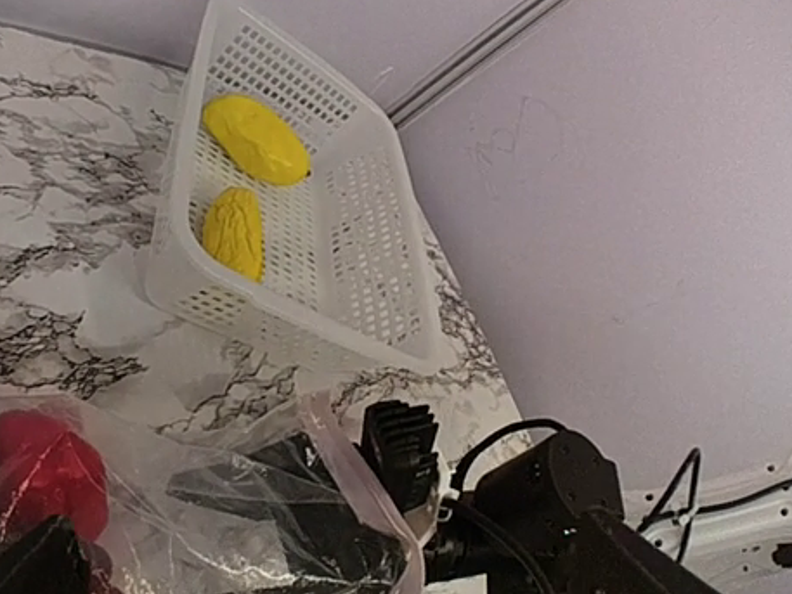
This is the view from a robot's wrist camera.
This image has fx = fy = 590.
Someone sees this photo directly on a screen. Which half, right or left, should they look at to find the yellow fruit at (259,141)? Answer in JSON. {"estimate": "left"}
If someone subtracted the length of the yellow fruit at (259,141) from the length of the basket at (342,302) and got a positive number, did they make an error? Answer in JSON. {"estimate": "no"}
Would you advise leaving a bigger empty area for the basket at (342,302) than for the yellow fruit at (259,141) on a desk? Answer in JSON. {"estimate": "yes"}
